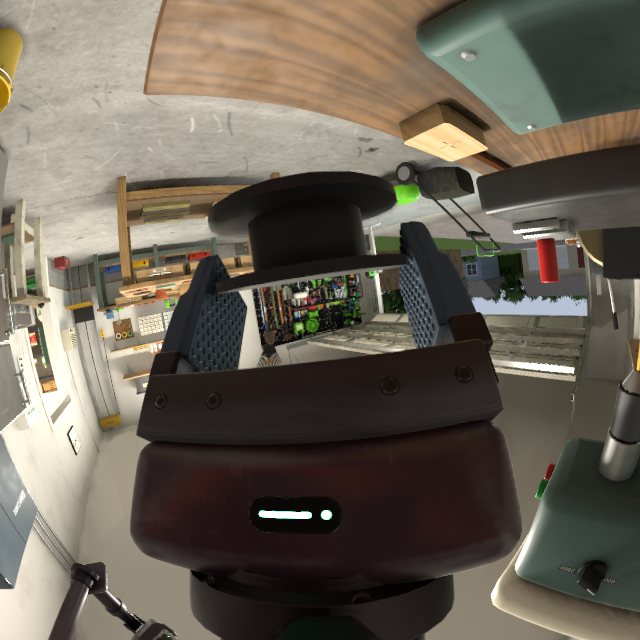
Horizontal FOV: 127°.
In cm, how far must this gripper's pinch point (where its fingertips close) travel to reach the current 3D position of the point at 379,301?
722.2

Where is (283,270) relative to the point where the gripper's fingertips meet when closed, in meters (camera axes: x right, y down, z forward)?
(-0.008, 0.009, -0.048)

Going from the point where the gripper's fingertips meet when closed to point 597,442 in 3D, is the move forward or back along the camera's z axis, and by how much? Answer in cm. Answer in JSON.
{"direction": "forward", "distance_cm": 5.8}

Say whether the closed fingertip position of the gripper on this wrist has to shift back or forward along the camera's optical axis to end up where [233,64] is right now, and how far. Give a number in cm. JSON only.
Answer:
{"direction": "forward", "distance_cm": 3.3}

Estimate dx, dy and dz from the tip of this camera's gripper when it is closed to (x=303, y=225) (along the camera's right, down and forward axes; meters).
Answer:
(-0.003, -0.009, -0.034)

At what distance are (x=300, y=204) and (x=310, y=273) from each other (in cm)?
3.0

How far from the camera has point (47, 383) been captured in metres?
3.01

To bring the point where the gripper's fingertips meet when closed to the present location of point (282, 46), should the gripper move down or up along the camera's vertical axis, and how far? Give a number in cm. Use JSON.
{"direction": "up", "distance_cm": 18.9}

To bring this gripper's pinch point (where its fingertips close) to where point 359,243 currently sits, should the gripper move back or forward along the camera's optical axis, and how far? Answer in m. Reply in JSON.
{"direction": "back", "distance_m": 0.023}

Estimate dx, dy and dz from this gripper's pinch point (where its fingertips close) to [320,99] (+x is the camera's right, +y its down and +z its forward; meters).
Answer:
(0.003, -0.205, 0.109)

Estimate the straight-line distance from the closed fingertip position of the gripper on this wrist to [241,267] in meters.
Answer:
2.22

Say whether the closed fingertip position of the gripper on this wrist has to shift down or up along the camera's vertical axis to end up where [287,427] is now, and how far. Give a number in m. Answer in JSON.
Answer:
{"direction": "down", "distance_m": 0.047}

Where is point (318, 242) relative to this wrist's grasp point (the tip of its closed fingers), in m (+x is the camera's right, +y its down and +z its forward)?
(0.002, -0.003, -0.033)

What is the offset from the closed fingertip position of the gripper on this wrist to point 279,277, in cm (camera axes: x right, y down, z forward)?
(-0.9, 1.1, -4.7)

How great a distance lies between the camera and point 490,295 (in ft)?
98.97

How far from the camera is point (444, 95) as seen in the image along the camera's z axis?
230 mm

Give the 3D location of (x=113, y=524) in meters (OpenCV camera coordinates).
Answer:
(-2.090, 2.070, 1.867)

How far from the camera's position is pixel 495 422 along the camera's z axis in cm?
301.8

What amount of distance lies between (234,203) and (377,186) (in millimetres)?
47

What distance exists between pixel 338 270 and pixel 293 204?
3.1 centimetres
